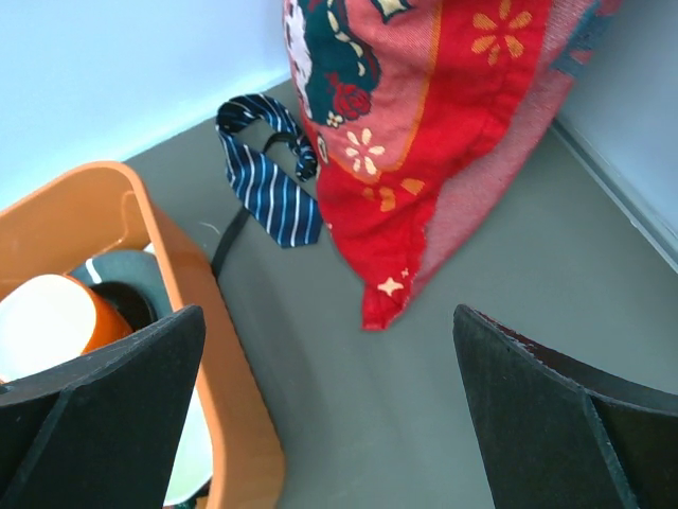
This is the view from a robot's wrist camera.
Q: Operator check: the bin at (x=228, y=403) left or right of TCP? Reply in plain English.
A: Left!
Q: What forward advance puts the fingertips level with the bin at (x=228, y=403)? Reply in plain English.
A: 3.5 cm or so.
